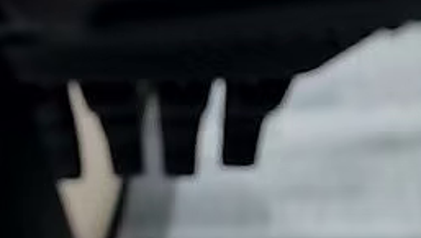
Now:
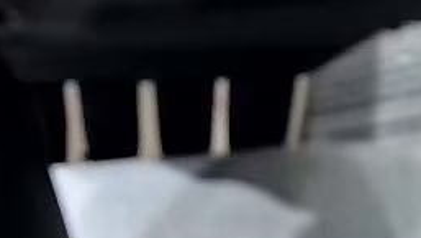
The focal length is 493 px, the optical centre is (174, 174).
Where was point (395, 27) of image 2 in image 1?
on the gripper
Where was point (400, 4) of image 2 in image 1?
on the gripper
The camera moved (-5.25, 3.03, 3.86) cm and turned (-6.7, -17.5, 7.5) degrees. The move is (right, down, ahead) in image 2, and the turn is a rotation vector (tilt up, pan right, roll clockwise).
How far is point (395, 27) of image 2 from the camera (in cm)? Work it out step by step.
Match in image 1: it moves with the camera, so can't triangulate
Depth by eye ≈ 6.6 cm
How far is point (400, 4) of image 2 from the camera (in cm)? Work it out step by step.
Match in image 1: it moves with the camera, so can't triangulate
Depth by eye ≈ 6.1 cm
